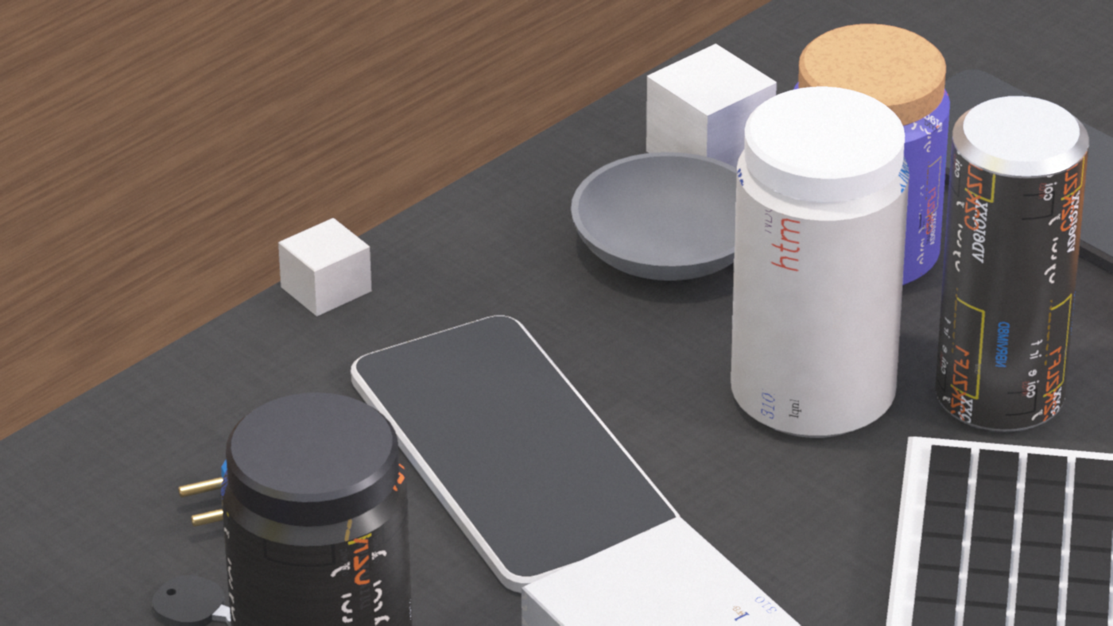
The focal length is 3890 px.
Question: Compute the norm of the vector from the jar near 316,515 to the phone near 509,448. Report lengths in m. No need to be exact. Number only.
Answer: 0.2

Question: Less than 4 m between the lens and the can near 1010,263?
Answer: yes

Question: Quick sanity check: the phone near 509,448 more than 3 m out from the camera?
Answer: no

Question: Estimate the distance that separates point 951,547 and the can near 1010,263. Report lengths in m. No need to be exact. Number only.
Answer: 0.1

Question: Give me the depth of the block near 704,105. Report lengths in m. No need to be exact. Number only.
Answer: 1.7

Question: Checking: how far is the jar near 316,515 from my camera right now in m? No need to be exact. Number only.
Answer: 1.4

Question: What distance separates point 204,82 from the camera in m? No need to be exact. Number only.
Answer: 3.3

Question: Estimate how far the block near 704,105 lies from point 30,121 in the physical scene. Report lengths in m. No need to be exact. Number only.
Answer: 1.6

